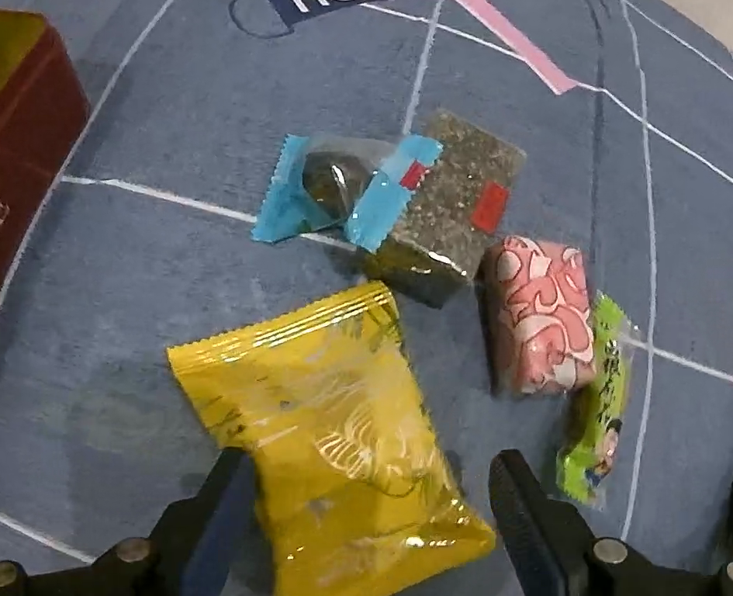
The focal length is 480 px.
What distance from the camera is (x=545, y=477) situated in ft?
0.496

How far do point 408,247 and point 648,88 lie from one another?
0.207m

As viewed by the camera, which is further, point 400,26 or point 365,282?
point 400,26

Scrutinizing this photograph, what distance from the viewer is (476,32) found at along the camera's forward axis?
20.6cm

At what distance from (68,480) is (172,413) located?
0.145 ft

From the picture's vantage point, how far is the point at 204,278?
5.94 inches

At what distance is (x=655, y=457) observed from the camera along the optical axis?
0.162m

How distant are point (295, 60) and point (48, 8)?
0.144 metres

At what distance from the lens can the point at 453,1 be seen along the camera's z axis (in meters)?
0.211

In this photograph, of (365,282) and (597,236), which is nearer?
(365,282)

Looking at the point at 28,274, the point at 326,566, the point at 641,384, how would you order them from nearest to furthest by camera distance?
the point at 326,566 < the point at 28,274 < the point at 641,384

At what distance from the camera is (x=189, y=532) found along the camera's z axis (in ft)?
0.251

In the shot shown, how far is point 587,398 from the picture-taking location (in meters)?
0.151

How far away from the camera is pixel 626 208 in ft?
0.633

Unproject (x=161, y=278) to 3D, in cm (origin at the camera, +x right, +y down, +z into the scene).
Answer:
(-6.8, -0.7, 14.8)

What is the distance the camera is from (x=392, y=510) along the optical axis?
0.124 meters

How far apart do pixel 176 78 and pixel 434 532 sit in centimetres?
19.2

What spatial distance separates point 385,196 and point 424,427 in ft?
0.227

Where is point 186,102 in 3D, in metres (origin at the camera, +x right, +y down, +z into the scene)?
(-0.071, -0.078, 0.168)

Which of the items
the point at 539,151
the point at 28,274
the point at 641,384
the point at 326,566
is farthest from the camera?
the point at 539,151

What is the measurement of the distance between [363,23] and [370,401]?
0.168 metres

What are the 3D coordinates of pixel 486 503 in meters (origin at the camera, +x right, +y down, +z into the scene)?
(0.040, 0.068, 0.145)

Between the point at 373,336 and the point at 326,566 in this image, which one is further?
the point at 373,336
